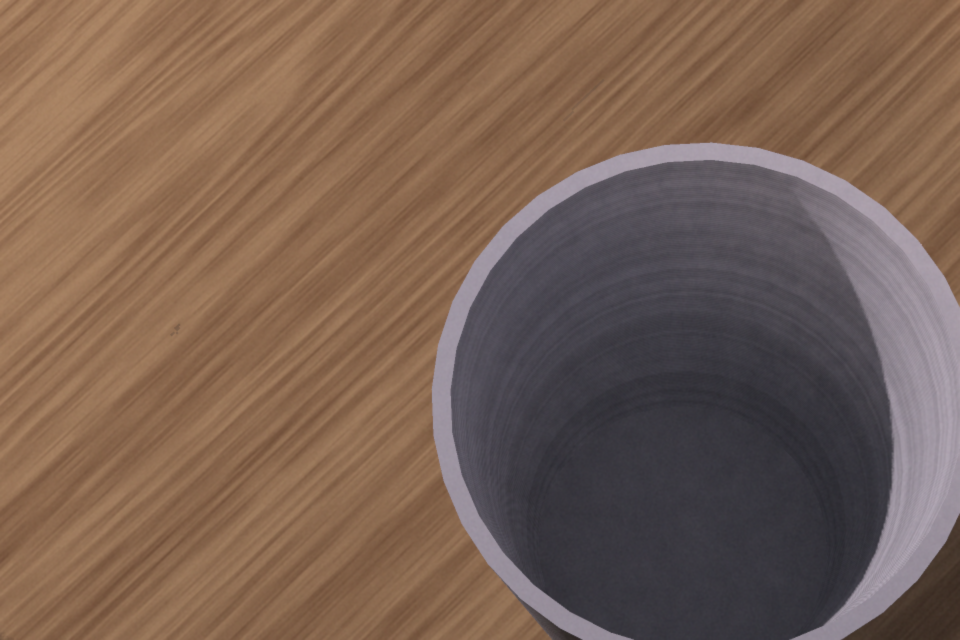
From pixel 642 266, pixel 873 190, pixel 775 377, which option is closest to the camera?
pixel 642 266

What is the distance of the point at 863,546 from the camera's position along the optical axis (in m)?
0.52

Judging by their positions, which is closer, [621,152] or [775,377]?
[775,377]

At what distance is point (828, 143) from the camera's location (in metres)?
0.59

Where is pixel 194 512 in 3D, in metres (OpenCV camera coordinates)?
(-0.056, 0.037, 0.567)

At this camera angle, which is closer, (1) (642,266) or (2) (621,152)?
(1) (642,266)

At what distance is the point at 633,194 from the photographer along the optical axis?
1.583 feet

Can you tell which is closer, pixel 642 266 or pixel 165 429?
pixel 642 266

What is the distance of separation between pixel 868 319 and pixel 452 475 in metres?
0.08

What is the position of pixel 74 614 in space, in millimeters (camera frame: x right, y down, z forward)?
(-78, 57, 561)

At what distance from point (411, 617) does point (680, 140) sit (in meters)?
0.11

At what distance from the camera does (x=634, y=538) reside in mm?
558

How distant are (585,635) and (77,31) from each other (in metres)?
0.21

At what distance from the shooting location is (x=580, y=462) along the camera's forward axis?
0.56 metres

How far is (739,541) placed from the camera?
0.56m

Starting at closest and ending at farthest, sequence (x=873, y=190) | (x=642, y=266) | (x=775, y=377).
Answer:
(x=642, y=266) < (x=775, y=377) < (x=873, y=190)

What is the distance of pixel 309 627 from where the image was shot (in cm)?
55.9

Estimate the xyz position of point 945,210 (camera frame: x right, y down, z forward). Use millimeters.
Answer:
(93, -22, 581)

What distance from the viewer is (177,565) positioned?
1.849ft

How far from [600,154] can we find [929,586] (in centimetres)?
10.9

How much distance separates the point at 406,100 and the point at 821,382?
0.375 feet

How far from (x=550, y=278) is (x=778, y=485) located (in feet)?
0.29

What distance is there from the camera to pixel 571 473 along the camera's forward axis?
56.3cm
